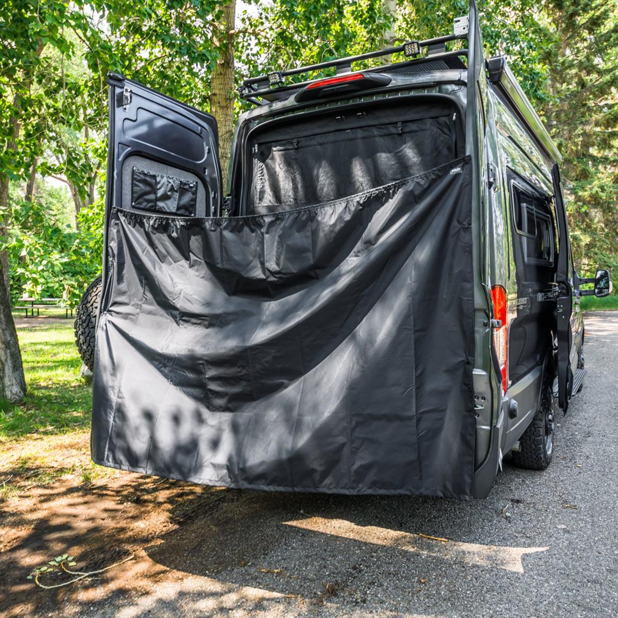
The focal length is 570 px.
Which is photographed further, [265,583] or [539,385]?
[539,385]

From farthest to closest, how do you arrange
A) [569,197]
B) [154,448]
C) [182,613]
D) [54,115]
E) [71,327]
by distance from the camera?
[569,197] → [71,327] → [54,115] → [154,448] → [182,613]

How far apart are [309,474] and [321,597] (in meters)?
0.60

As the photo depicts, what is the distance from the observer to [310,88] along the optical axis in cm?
385

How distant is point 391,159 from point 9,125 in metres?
5.79

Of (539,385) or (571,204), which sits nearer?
(539,385)

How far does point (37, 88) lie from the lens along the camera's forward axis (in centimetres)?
823

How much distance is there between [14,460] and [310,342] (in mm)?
3538

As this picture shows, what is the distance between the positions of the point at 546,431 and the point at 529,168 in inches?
85.6

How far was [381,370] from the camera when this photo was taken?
2854 mm

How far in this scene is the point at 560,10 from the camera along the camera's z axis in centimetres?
2206

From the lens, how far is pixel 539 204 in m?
4.98

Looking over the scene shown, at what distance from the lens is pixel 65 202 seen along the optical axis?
1417 inches

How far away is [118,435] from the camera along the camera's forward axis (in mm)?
3307

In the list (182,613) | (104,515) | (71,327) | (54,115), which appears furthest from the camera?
(71,327)

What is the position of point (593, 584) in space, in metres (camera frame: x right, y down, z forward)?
(1.49, 1.45, 2.99)

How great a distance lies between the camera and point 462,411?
2.76 meters

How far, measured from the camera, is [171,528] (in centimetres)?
367

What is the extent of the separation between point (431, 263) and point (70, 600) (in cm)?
246

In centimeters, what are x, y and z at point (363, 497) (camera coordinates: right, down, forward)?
(39, 136, 413)

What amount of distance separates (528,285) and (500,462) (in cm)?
159

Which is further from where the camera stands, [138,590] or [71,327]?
[71,327]

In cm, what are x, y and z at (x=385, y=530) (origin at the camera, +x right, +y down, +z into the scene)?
(49, 140, 361)
